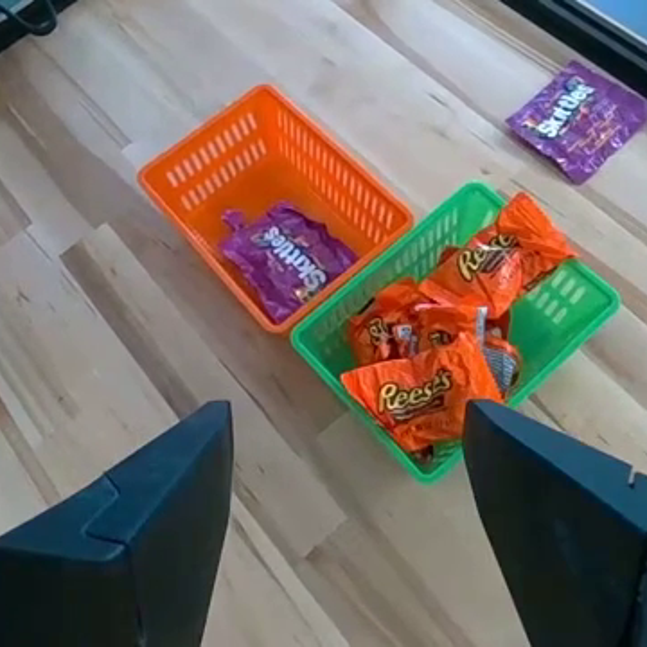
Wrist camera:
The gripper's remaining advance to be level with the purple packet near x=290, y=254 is 29cm.
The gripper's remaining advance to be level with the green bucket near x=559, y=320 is 25cm.
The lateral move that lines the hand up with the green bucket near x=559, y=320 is 15cm to the right.
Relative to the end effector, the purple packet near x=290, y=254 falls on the left.
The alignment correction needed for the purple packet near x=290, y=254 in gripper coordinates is 2cm to the left and 4cm down.
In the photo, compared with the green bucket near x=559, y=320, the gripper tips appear lower.
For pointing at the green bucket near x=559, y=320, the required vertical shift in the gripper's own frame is down.
